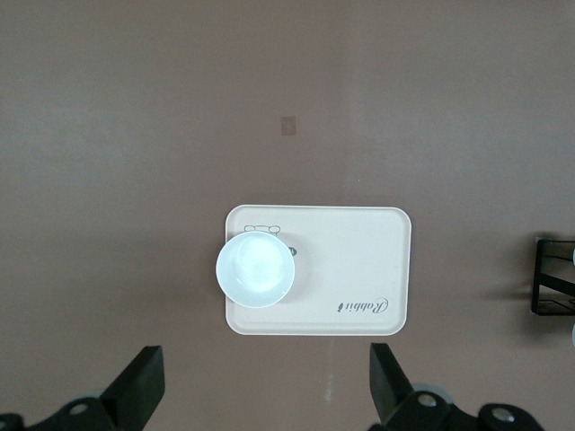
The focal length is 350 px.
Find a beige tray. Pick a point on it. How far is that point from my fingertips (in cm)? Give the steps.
Where the fingertips would meet: at (268, 350), depth ≈ 16.4 cm
Beige tray: at (359, 260), depth ≈ 58.7 cm
Ahead = object depth − fingertip depth = 58.7 − 16.4 = 42.3 cm
Right of the fingertips ≈ 12.7 cm
Down from the fingertips ≈ 0.8 cm
Distance = √(ahead² + right² + down²) = √(42.3² + 12.7² + 0.8²) = 44.2 cm
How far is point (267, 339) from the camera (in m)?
0.598
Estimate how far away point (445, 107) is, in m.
0.565
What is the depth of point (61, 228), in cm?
57.3
